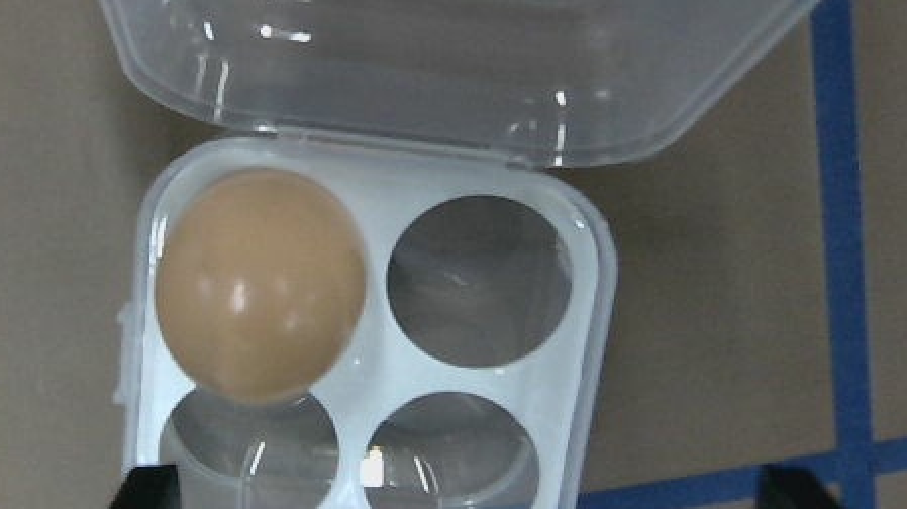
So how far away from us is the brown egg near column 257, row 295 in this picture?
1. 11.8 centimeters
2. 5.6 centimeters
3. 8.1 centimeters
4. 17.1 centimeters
4
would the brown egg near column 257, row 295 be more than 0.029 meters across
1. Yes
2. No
1
